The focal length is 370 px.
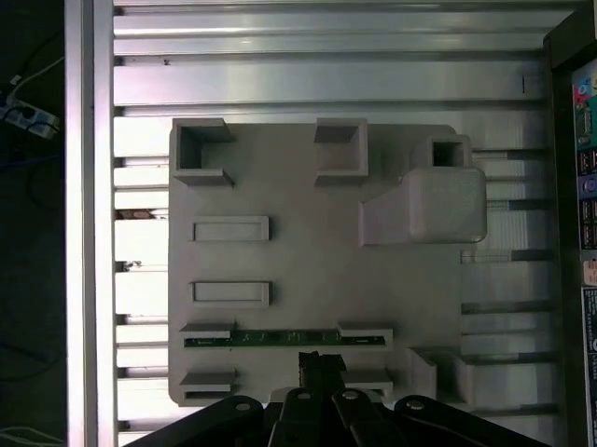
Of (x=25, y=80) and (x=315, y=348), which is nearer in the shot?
(x=315, y=348)

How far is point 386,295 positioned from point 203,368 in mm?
144

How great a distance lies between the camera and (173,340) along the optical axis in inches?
10.59

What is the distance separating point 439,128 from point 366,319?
0.510ft

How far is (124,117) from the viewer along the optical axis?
28.1 centimetres

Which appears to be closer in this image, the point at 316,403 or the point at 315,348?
the point at 316,403

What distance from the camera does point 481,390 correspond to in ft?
0.923

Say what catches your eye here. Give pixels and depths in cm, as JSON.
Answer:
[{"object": "grey fixture", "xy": [308, 251], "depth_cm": 27.3}]

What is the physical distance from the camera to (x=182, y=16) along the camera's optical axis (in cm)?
28.5

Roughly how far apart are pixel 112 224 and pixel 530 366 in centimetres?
33.8

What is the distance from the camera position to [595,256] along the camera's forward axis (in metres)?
0.253

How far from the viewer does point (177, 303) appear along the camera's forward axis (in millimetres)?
270

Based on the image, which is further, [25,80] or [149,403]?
[25,80]

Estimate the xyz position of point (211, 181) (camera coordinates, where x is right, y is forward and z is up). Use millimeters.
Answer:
(-58, 253, 33)

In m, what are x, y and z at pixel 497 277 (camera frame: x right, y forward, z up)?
(0.155, 0.283, -0.037)

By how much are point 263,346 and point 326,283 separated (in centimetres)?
6.4

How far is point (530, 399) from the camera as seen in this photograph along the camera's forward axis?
28.2cm

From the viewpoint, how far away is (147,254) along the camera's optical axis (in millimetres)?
278
